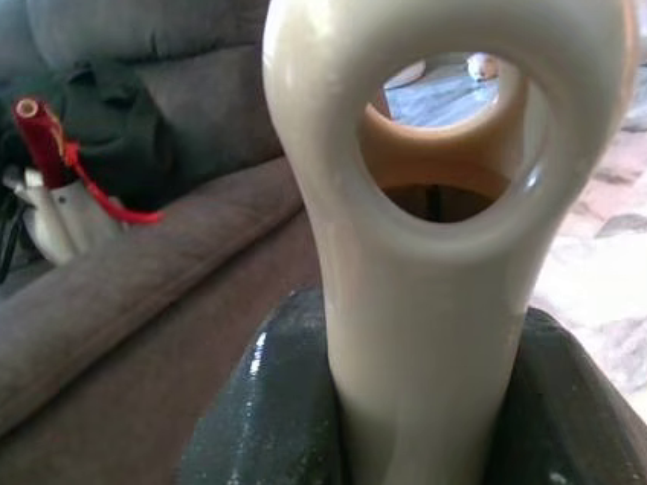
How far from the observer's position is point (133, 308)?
82.0 cm

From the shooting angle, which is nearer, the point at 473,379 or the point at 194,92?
the point at 473,379

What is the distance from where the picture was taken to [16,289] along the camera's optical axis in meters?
1.052

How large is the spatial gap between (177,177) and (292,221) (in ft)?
0.628

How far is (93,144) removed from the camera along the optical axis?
0.912 m

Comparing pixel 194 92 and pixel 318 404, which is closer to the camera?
pixel 318 404

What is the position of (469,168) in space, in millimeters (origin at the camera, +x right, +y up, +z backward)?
(15, 8, -65)

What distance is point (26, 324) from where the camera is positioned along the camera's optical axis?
80.3 centimetres

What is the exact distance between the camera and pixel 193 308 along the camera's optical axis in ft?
2.800

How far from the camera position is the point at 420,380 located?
0.202 feet

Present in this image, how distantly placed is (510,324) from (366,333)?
0.015 metres

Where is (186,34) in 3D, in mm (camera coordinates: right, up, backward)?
(-198, 303, -931)

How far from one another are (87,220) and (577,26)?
949 mm

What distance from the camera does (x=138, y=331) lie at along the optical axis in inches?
32.53

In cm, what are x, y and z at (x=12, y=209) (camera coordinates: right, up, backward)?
(-52.3, 5.5, -108.2)

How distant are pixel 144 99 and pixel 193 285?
32.0 cm

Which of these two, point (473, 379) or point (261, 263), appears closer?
point (473, 379)

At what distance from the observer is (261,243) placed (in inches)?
35.39

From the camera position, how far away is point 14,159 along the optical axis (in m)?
1.064

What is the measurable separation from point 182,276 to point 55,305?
16.2cm

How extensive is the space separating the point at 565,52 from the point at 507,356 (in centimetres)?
3.7
